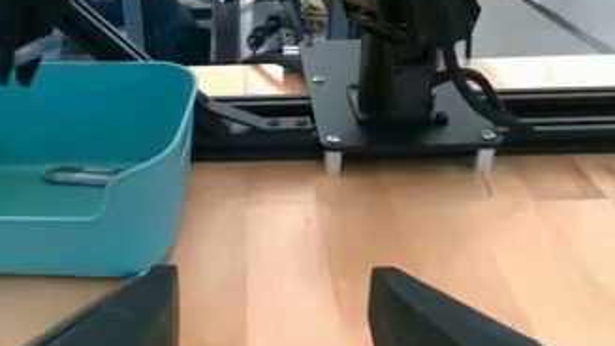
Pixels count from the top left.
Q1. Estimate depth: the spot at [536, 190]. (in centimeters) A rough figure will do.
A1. about 43cm

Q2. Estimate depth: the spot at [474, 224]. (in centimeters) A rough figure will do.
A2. about 39cm

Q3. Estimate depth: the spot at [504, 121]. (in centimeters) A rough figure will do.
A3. about 46cm

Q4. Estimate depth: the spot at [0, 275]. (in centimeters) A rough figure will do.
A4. about 33cm

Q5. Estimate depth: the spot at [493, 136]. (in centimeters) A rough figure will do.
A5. about 44cm

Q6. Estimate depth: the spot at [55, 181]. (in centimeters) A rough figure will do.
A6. about 41cm

